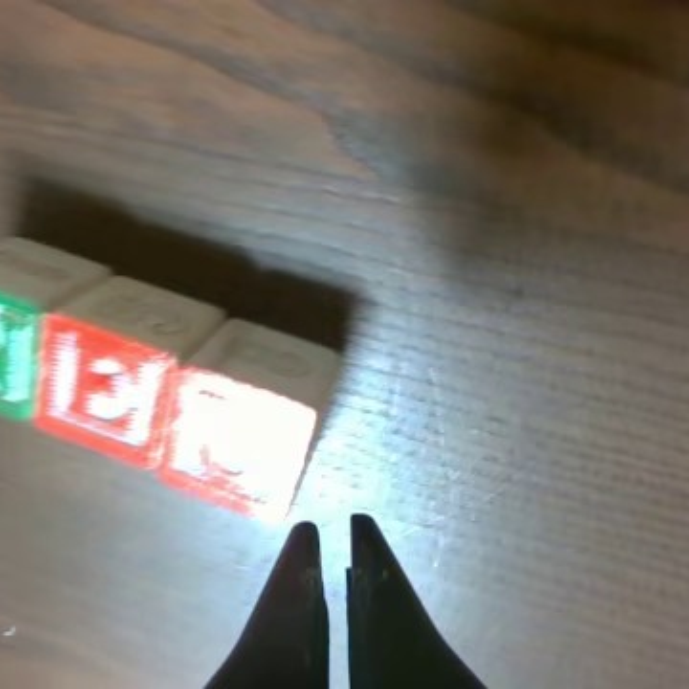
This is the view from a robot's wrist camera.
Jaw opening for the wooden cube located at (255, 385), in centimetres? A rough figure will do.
3 centimetres
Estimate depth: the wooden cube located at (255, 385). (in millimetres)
124 millimetres
